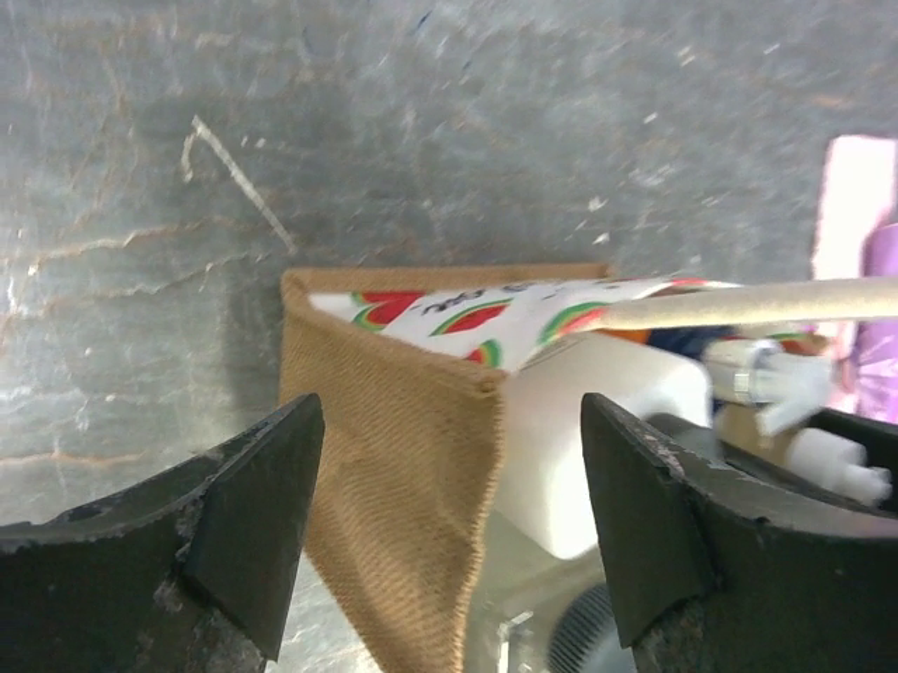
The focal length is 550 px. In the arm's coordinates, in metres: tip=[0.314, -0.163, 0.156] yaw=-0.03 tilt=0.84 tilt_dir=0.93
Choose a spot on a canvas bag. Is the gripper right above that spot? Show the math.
Canvas bag: at (413, 414)
Where the gripper would land: (390, 374)
Offset right in the picture ≈ 0.003 m
Offset up in the picture ≈ -0.012 m
Picture right, in the arm's axes = (cos(yaw), sin(yaw)) = (cos(-0.03), sin(-0.03)) = (1.000, -0.030)
Picture up, in the arm's axes = (-sin(yaw), cos(yaw)) = (0.030, 1.000)
Move = offset right · picture right + offset up · picture up = 0.003 · (1.000, -0.030) + (-0.012) · (0.030, 1.000) = (0.003, -0.012) m
Goal = tip + move = (0.314, -0.163) + (0.003, -0.012) = (0.317, -0.175) m
Distance to move = √(0.003² + (-0.012)²) = 0.012 m
Lined up (within 0.02 m)? 0.012 < 0.02, so yes
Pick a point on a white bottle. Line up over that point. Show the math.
White bottle: at (543, 494)
Where the gripper would land: (390, 374)
Offset right in the picture ≈ 0.026 m
Offset up in the picture ≈ -0.029 m
Picture right, in the arm's axes = (cos(yaw), sin(yaw)) = (cos(-0.03), sin(-0.03)) = (1.000, -0.030)
Picture up, in the arm's axes = (-sin(yaw), cos(yaw)) = (0.030, 1.000)
Move = offset right · picture right + offset up · picture up = 0.026 · (1.000, -0.030) + (-0.029) · (0.030, 1.000) = (0.025, -0.030) m
Goal = tip + move = (0.314, -0.163) + (0.025, -0.030) = (0.339, -0.193) m
Distance to move = √(0.025² + (-0.030)²) = 0.039 m
Lined up already (within 0.02 m)? 0.039 ≥ 0.02, so no
